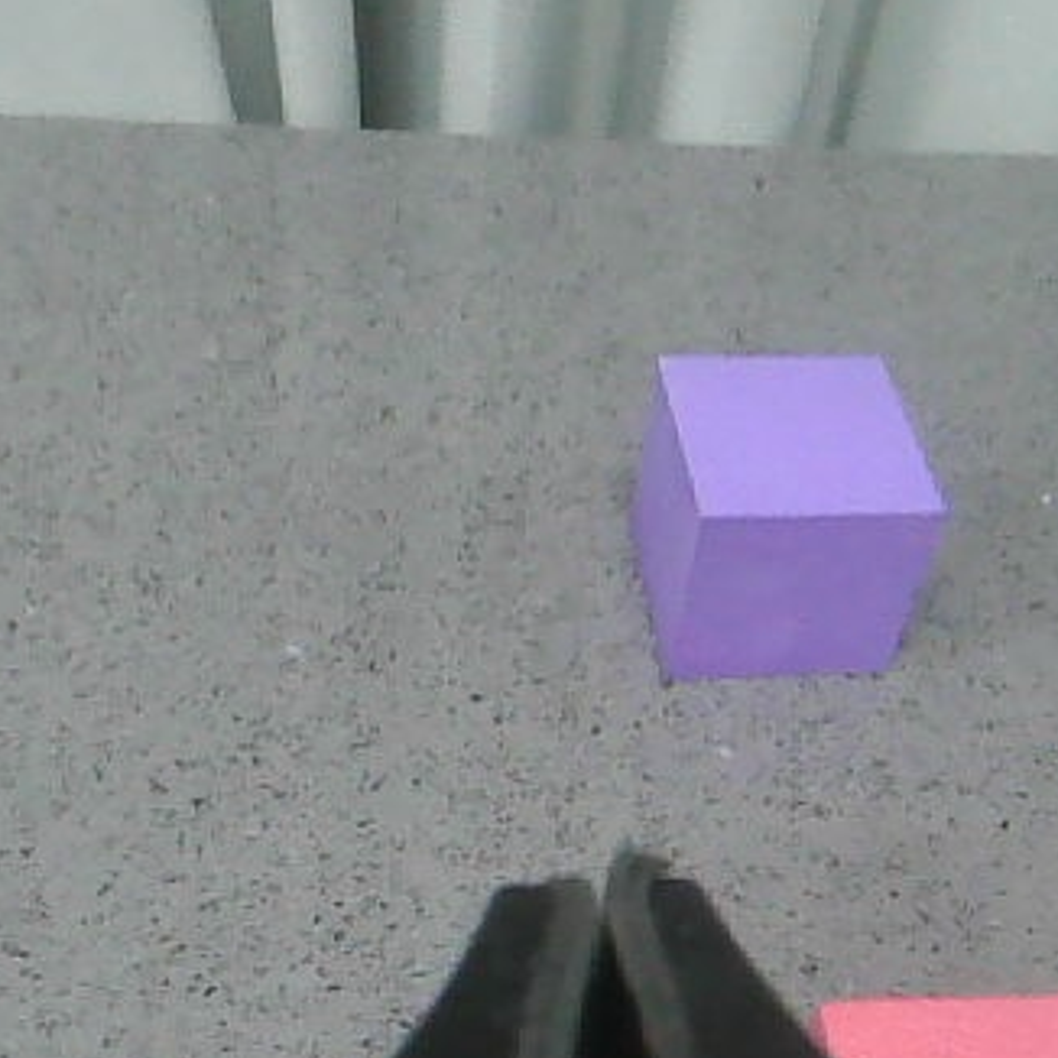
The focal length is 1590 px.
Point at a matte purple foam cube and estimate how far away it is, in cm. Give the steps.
Position in the image: (790, 504)
Edges: (788, 358), (788, 673)
Size in pixels = 673 - 358 = 315 px
Actual size ~ 8.1 cm
Distance from the camera = focal length * actual size / size in pixels = 1590 * 8.1 / 315 = 40.9 cm
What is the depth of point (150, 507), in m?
0.437
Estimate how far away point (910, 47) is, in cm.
61.1
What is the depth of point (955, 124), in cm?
62.4
